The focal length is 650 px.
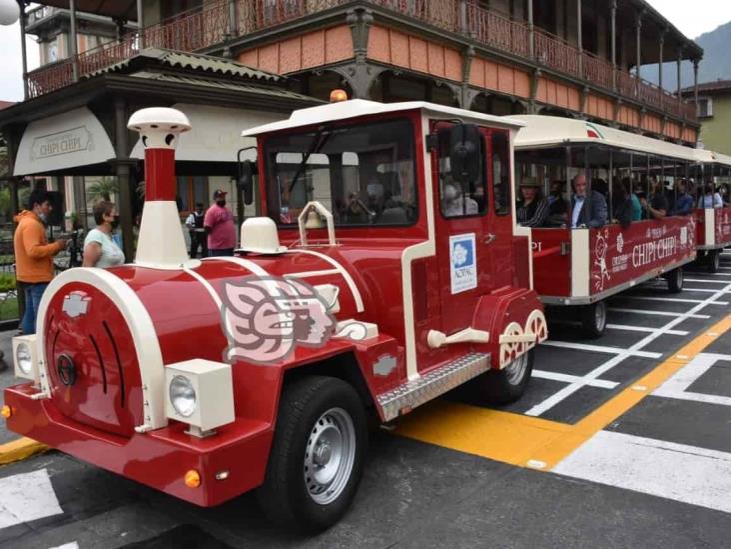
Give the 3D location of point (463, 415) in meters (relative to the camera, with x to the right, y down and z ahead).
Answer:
(0.81, 1.17, 5.38)

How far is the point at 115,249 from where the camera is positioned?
6.09 meters

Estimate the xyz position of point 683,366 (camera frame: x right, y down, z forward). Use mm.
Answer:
(3296, 952, 6727)

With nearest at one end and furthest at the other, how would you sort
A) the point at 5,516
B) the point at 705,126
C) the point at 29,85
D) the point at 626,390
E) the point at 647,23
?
the point at 5,516
the point at 626,390
the point at 29,85
the point at 647,23
the point at 705,126

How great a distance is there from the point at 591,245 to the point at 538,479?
4.28 metres

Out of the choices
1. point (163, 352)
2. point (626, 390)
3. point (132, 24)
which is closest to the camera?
point (163, 352)

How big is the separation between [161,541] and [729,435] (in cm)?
400

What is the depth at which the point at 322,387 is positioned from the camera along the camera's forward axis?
342 cm

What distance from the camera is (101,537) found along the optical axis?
3.54 m

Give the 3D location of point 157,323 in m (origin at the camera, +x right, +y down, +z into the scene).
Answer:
(-1.00, 0.24, 3.13)

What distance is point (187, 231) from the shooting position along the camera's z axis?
17.3m

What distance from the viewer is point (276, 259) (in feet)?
13.8

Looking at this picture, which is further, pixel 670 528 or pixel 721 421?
pixel 721 421

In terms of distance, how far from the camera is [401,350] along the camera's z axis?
4219 mm

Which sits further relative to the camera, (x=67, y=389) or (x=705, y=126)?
(x=705, y=126)

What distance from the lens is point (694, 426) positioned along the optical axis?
4984 mm

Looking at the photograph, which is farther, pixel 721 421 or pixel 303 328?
pixel 721 421

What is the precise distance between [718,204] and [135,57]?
12745mm

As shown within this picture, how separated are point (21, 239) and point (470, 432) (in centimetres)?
510

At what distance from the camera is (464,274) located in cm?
493

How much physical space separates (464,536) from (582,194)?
17.8 feet

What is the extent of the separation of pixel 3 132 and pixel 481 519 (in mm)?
8798

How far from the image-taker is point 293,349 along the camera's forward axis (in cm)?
342
